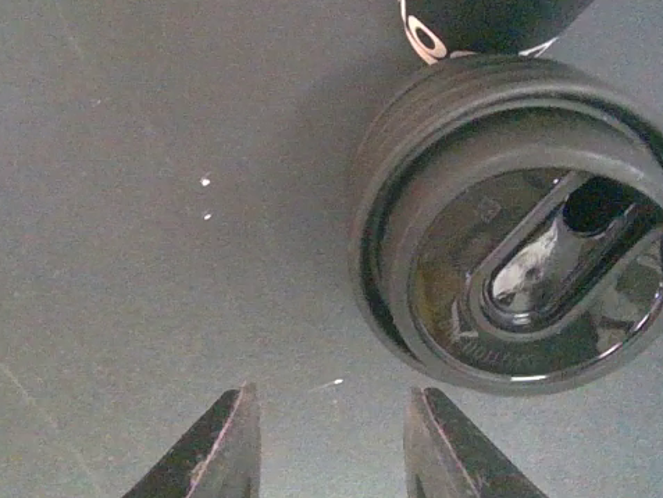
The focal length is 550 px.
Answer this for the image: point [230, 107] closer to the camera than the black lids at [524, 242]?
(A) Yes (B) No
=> (B) No
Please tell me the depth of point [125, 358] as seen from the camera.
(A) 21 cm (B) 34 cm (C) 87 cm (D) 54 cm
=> (A) 21 cm
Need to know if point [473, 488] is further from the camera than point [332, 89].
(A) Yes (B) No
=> (B) No
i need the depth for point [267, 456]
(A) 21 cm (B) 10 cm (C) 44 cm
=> (A) 21 cm
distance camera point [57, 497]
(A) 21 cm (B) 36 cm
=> (A) 21 cm
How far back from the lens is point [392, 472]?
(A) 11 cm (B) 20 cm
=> (B) 20 cm
